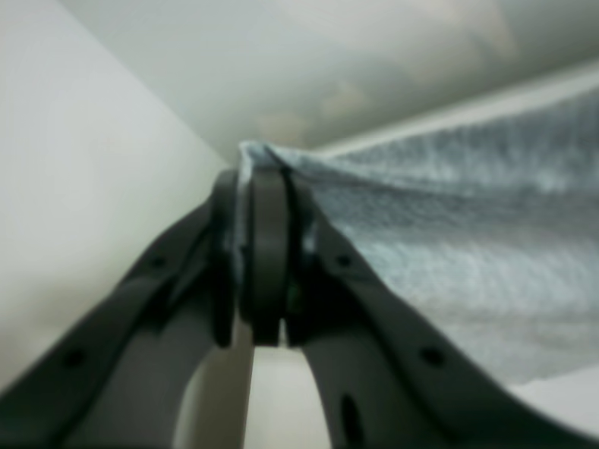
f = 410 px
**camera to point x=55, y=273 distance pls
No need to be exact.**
Depth: 19 inches.

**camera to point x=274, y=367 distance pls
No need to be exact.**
Depth: 23 inches.

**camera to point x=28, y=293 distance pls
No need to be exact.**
Depth: 18 inches.

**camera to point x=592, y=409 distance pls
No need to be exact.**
Depth: 15 inches.

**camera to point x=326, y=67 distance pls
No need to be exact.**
Depth: 24 inches.

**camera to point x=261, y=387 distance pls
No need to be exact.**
Depth: 23 inches.

